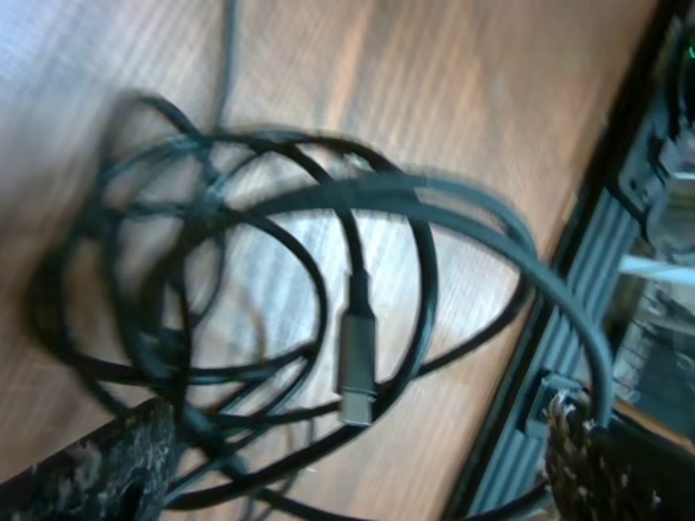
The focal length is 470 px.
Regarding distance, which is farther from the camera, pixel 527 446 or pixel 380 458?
pixel 527 446

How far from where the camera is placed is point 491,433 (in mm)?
319

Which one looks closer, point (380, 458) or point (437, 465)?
point (380, 458)

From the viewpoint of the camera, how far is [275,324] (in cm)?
21.8

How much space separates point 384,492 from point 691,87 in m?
0.323

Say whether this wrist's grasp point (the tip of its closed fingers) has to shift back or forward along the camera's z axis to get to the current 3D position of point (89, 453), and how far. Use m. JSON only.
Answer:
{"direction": "back", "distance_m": 0.024}

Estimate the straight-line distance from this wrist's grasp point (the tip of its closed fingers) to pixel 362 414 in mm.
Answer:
20

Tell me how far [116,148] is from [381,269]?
0.133 metres

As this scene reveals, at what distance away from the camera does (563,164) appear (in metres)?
0.307

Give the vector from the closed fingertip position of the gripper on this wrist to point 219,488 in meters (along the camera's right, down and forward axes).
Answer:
(-0.039, 0.030, 0.037)

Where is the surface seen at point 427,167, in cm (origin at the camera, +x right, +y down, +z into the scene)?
(4.2, -4.9, 24.5)

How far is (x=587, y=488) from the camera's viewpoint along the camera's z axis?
78 mm

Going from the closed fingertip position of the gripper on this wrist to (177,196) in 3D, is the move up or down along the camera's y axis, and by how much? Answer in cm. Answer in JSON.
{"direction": "up", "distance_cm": 5.8}

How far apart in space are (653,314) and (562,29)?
2441 millimetres

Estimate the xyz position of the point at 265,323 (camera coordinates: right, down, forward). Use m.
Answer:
(-0.037, 0.028, 0.215)

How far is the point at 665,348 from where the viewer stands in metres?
2.337

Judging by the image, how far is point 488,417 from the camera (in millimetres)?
322

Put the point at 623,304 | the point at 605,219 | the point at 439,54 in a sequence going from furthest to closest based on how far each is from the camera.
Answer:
1. the point at 623,304
2. the point at 605,219
3. the point at 439,54

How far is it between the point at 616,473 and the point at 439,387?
227 millimetres

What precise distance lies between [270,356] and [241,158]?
90 millimetres

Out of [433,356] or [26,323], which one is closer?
[26,323]

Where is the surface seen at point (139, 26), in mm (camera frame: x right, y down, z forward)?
(-71, -80, 163)

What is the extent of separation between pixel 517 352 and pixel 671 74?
21.2 cm

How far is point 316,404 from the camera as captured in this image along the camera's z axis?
0.240 metres

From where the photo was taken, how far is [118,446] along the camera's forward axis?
0.076 metres

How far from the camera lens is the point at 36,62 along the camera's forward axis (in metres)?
0.150

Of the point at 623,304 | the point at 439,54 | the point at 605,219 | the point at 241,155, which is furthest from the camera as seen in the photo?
the point at 623,304
